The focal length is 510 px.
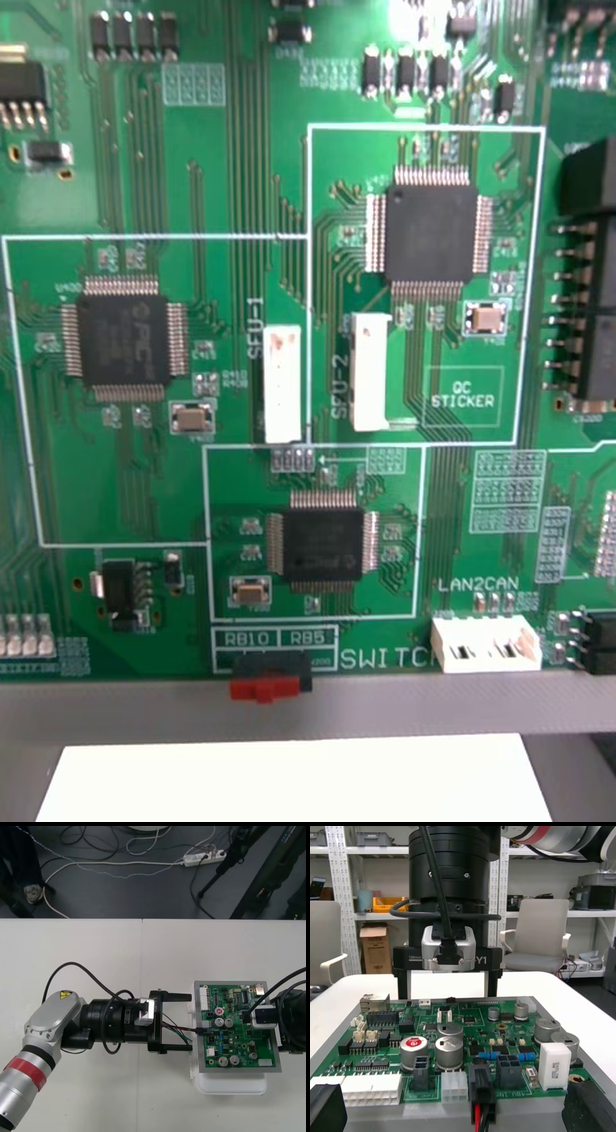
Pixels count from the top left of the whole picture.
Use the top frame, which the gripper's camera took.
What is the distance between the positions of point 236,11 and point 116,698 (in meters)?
0.081

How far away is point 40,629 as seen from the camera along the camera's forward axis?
0.064 meters

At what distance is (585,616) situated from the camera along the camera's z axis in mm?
66

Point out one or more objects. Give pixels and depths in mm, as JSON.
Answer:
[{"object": "board", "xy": [309, 361], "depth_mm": 57}]

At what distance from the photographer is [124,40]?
0.160 ft

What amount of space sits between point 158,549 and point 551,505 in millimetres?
49

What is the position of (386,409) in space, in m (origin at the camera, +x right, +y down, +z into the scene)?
(0.010, 0.000, 0.058)

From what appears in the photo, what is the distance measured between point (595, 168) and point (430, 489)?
3.7cm

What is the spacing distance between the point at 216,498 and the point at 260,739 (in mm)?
36

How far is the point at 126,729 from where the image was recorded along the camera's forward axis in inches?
2.66

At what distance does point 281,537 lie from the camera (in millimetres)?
61

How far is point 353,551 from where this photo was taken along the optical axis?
6.1cm

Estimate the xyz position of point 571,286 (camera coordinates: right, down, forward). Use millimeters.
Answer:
(30, -14, 56)

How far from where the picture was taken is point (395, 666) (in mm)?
67

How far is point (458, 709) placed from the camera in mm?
69
